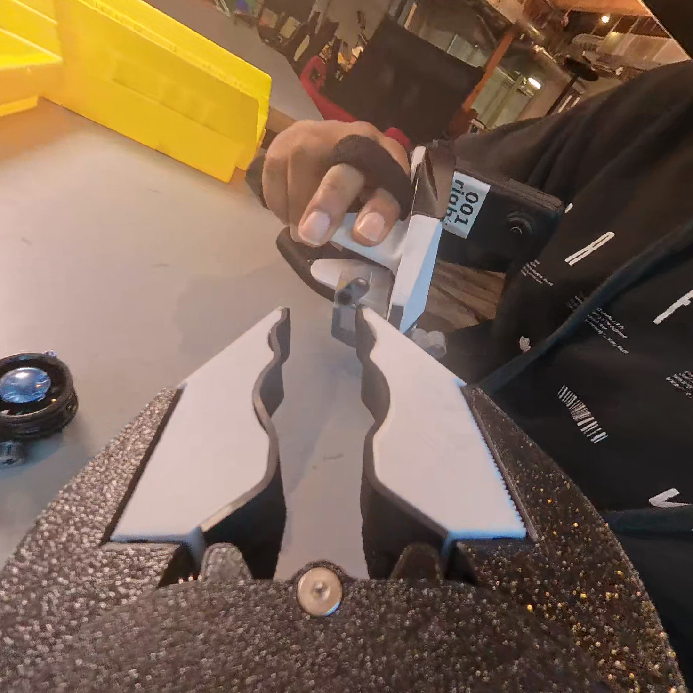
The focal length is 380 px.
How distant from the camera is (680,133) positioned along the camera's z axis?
0.291m

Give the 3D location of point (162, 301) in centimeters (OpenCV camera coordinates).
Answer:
(-13.2, -3.1, 26.2)

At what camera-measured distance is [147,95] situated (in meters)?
0.392

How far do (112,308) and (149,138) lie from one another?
0.292 m

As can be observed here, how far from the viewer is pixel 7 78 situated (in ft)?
0.948

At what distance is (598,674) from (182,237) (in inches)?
14.32

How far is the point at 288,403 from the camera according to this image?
0.825 ft

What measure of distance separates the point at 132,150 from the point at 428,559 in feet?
1.617

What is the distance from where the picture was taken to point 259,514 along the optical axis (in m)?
0.069

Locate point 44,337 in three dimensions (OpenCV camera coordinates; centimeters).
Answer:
(-16.4, -0.4, 19.7)

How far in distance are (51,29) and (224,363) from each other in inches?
17.52

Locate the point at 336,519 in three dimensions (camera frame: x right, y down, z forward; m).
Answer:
(-0.007, 0.096, 0.207)

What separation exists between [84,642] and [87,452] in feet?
0.491

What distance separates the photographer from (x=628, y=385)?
233 mm

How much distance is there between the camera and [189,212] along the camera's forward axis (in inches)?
14.55

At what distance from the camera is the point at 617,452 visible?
0.224 meters

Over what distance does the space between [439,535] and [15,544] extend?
0.159 meters

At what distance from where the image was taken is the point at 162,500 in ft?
0.217
